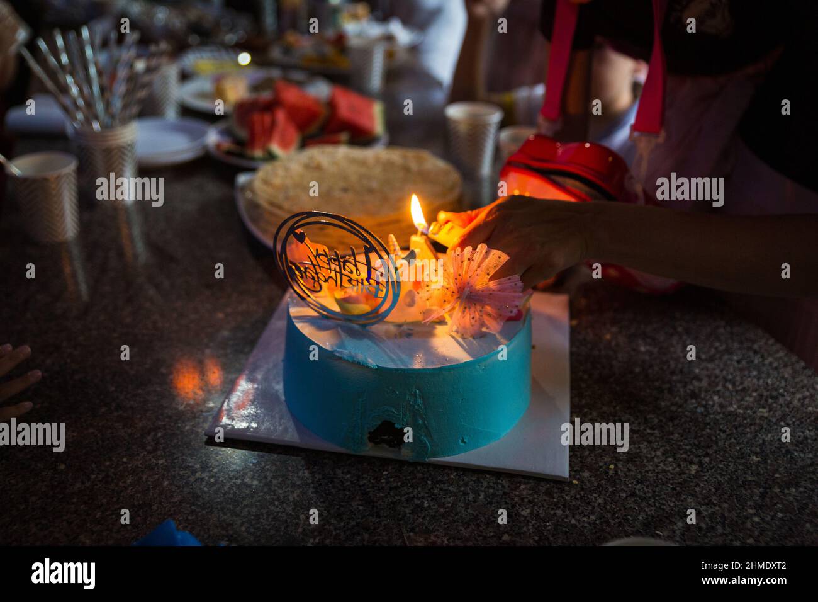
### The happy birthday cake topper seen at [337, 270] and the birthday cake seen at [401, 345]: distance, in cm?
8.1 cm

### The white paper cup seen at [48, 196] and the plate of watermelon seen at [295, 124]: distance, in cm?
38.2 cm

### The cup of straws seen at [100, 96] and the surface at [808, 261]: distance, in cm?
77.1 cm

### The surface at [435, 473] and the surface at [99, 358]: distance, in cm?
33.5 cm

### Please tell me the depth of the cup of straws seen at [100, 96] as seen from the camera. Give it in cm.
110.9 cm

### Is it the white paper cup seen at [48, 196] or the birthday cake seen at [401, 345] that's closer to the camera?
the birthday cake

